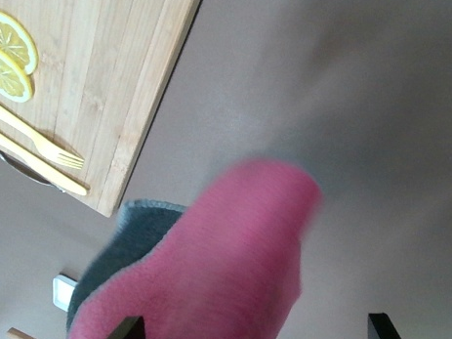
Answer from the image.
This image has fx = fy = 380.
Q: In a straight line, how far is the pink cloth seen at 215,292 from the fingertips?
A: 2.2 cm
